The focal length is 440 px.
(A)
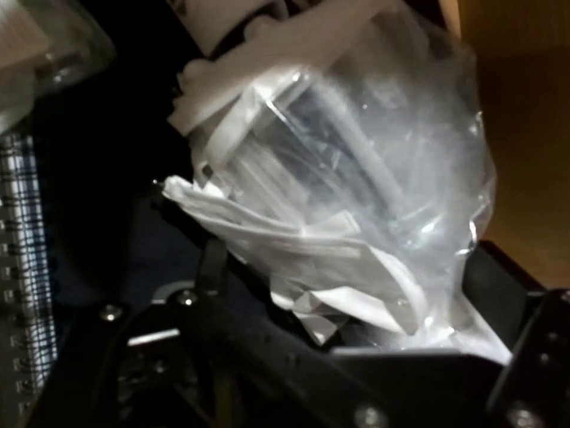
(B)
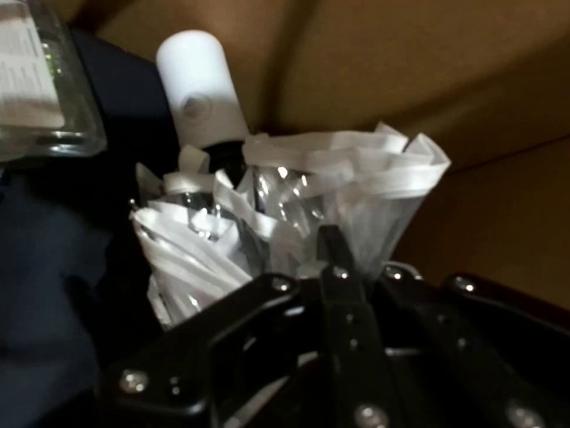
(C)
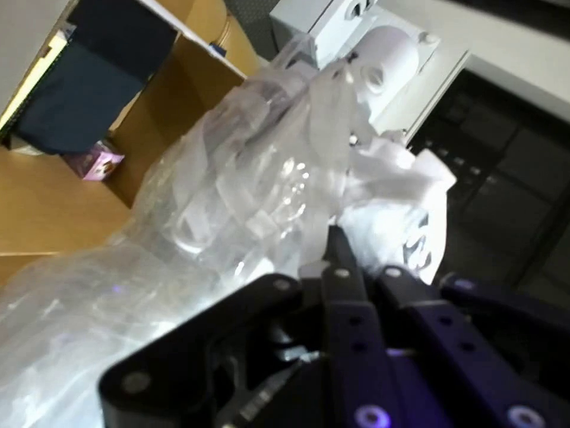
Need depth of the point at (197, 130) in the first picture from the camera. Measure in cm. 16.1 centimeters
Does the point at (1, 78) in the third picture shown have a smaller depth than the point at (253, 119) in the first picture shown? no
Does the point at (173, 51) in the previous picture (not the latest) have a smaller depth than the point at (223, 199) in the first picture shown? no
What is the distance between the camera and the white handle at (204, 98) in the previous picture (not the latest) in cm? 20.8 centimeters
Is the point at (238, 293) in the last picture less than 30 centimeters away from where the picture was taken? yes
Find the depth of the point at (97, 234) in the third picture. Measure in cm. 66.6 centimeters
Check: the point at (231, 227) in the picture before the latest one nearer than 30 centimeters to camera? yes
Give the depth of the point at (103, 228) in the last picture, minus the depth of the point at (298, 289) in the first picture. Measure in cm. 52.2 centimeters
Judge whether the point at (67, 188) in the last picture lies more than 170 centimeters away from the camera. no
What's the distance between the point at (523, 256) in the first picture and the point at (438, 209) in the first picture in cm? 8.9 centimeters
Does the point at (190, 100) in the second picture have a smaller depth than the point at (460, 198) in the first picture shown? no
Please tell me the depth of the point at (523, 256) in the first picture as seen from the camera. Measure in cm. 21.9 centimeters
